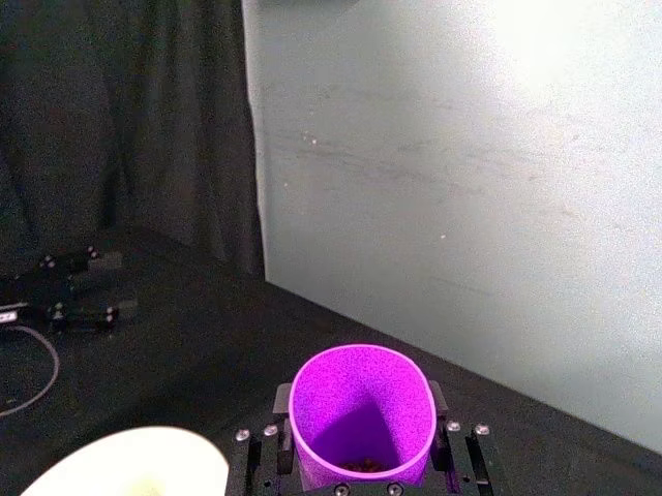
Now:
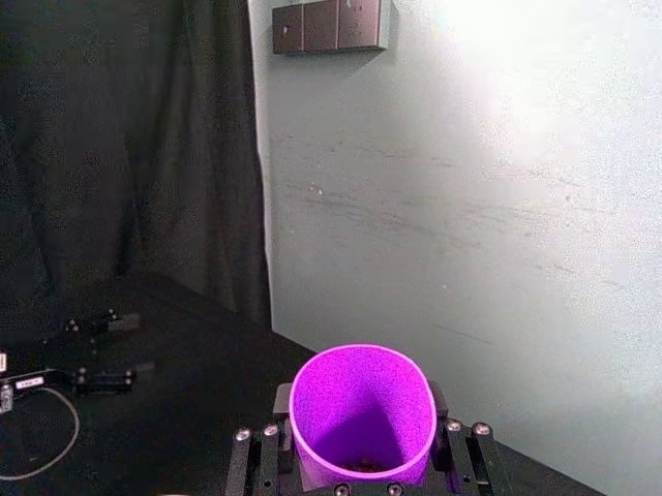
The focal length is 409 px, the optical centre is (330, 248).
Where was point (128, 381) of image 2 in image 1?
[109, 318]
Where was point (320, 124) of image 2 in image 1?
[313, 68]
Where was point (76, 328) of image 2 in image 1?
[51, 264]
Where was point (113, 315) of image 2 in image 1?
[93, 253]
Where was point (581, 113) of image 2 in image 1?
[594, 41]
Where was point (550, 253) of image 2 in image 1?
[554, 197]
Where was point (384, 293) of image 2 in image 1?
[380, 247]
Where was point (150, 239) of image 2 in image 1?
[137, 191]
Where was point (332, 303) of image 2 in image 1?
[327, 259]
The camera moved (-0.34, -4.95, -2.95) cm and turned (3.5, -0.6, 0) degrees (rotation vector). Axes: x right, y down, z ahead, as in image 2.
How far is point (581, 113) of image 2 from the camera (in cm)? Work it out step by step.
Match in image 1: (594, 41)
Lens distortion: small
Without the rotation = (594, 41) rotated by (-3.5, 0.6, 0) degrees = (592, 70)
Parallax in y = 70 − 113 = -43 px
Pixels from centre = 70 − 248 = -178 px
Depth = (focal length × move down − pixels from centre × move ahead) ÷ parallax = (409 × (-4.95) − (-178) × (-2.95)) ÷ (-43) = (-2024.55 − 525.1) ÷ (-43) = -2549.65 ÷ (-43) = 59.3 cm
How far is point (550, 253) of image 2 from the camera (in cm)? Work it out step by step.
Match in image 1: (554, 197)
Lens distortion: small
Without the rotation = (554, 197) rotated by (-3.5, 0.6, 0) degrees = (558, 222)
Parallax in y = 222 − 253 = -31 px
Pixels from centre = 222 − 248 = -26 px
Depth = (focal length × move down − pixels from centre × move ahead) ÷ parallax = (409 × (-4.95) − (-26) × (-2.95)) ÷ (-31) = (-2024.55 − 76.7) ÷ (-31) = -2101.25 ÷ (-31) = 67.8 cm
